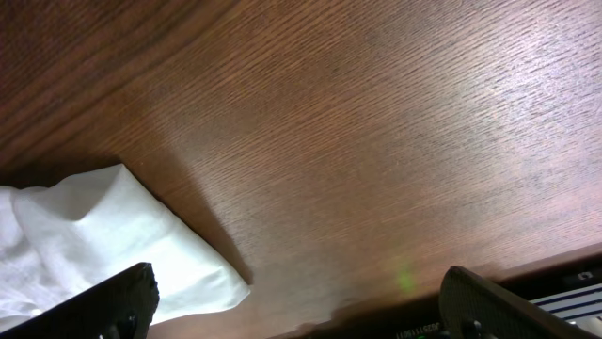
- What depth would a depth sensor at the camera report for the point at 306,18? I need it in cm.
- approx. 15.5 cm
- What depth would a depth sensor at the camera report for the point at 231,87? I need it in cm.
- approx. 17.7 cm
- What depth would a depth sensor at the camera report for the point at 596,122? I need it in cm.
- approx. 18.5 cm
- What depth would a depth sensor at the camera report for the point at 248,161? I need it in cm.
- approx. 20.9 cm
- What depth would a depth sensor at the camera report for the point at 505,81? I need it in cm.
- approx. 17.1 cm
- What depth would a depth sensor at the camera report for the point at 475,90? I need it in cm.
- approx. 17.5 cm
